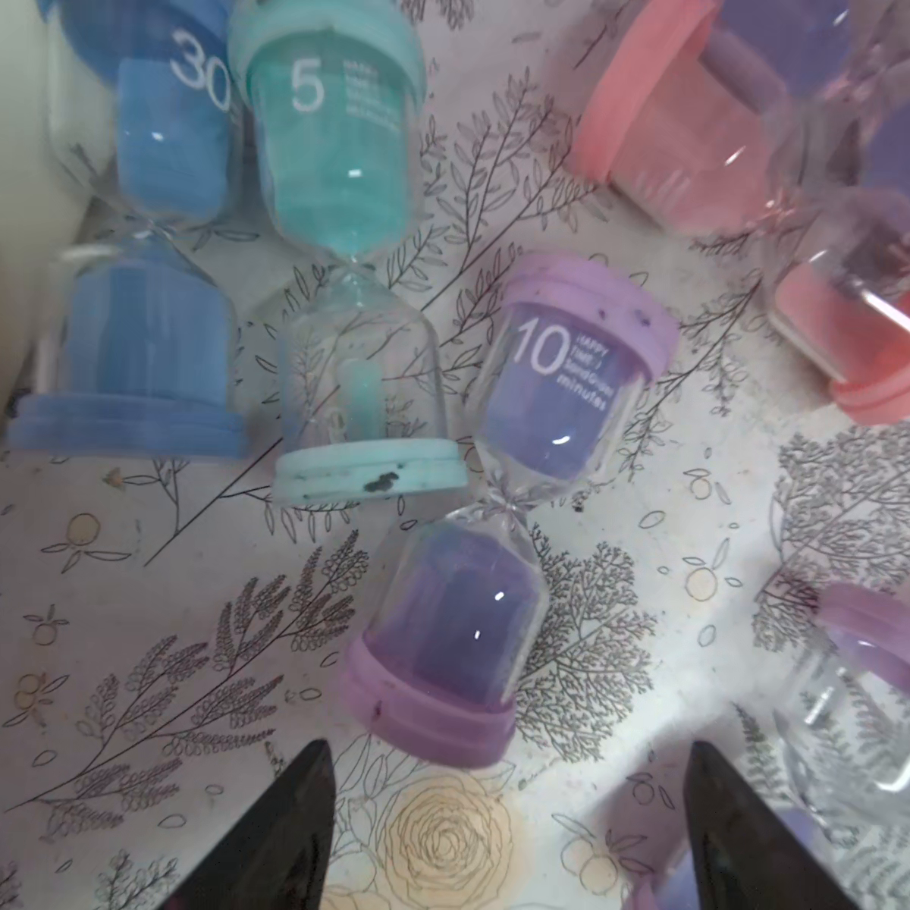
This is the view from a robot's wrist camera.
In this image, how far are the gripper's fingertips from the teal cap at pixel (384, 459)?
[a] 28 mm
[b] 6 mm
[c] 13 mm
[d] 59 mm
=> d
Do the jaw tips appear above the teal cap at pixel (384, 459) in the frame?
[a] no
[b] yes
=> a
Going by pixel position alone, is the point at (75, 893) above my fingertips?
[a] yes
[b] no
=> b
